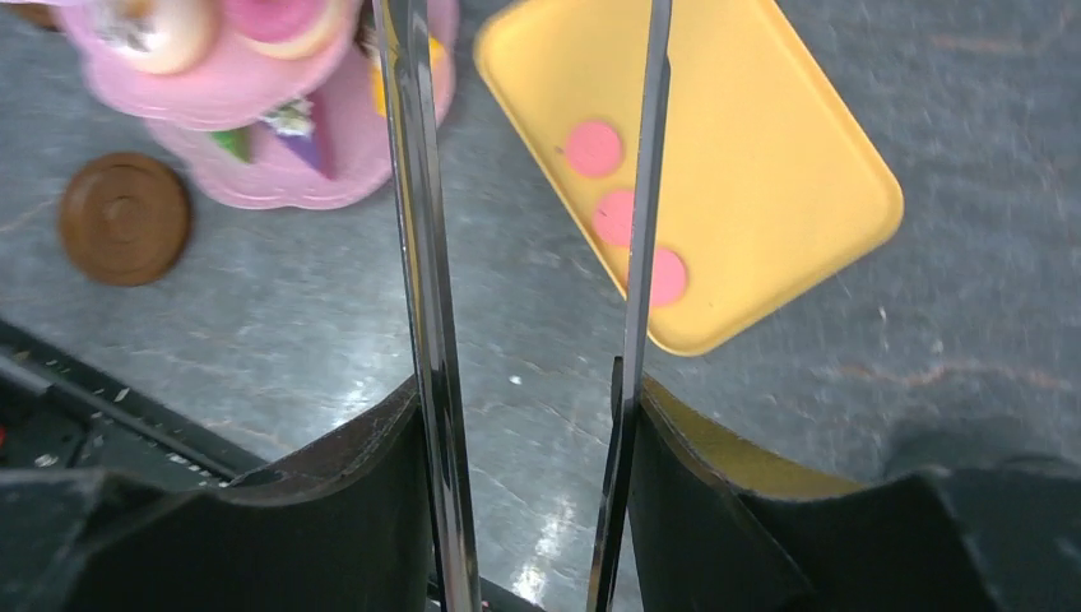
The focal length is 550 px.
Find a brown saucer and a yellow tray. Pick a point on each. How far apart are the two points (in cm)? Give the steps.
Brown saucer: at (125, 207), depth ≈ 44.8 cm
Yellow tray: at (782, 198), depth ≈ 42.4 cm
Difference across the image ≈ 52.9 cm
Depth difference = 44.8 − 42.4 = 2.4 cm
Distance = √(difference across the image² + depth difference²) = √(52.9² + 2.4²) = 53.0 cm
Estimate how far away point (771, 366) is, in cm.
42.3
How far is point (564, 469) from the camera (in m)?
0.429
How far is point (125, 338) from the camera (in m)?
0.452
